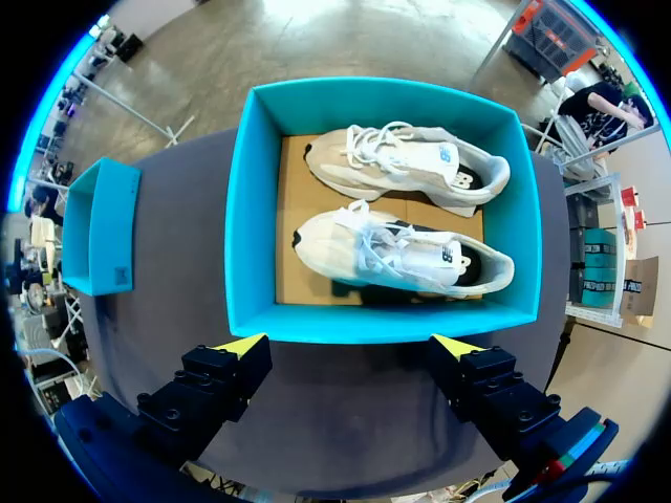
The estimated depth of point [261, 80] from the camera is 1.097 m.
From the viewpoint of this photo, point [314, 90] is 0.217 m away.
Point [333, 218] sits 0.263 m from the camera.
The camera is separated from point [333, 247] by 0.266 m.
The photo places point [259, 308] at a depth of 0.268 m.
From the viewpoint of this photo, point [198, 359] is 0.066 m away.
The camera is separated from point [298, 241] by 0.281 m.
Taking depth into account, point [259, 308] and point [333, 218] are 0.152 m apart.
